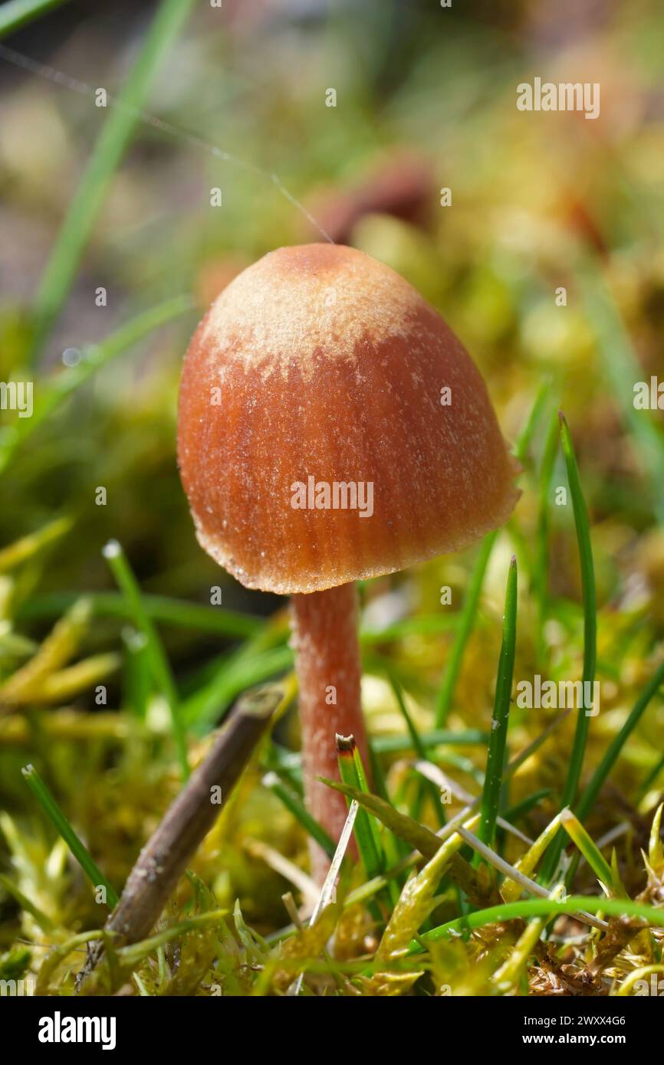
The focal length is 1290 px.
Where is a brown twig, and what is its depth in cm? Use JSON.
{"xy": [186, 822], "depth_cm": 5.2}
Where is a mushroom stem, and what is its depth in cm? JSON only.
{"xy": [327, 699], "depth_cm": 6.0}
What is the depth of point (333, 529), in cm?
5.1
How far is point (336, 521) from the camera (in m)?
0.051
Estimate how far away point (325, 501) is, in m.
0.050
